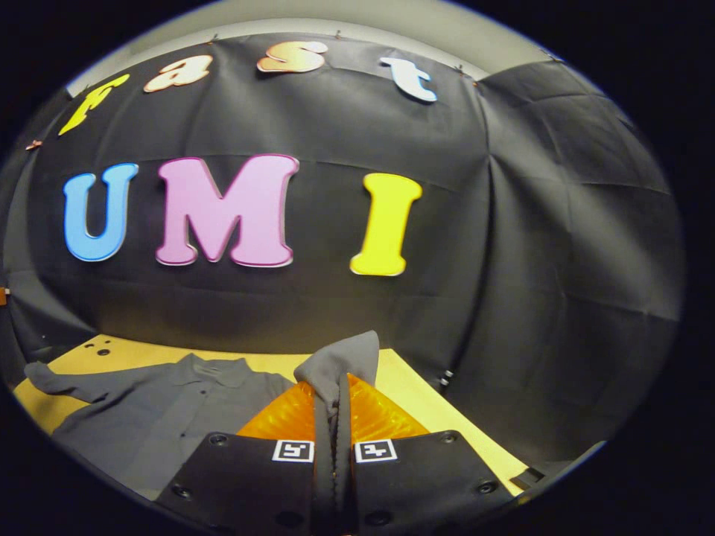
(1) Compare the depth of the grey garment at (165, 417) and the yellow table at (407, 394). Which is farther?
Solution: the yellow table
(2) How far is the surface at (316, 174) away from the yellow table at (407, 394)?
Solution: 645 mm
(3) What's the z-distance of the surface at (290, 329) from the camera?
Solution: 638 mm
(4) how far away is the surface at (242, 204) from the camera in this shot
Solution: 490 mm
(5) Report the depth value at the surface at (511, 362).
Solution: 591 mm
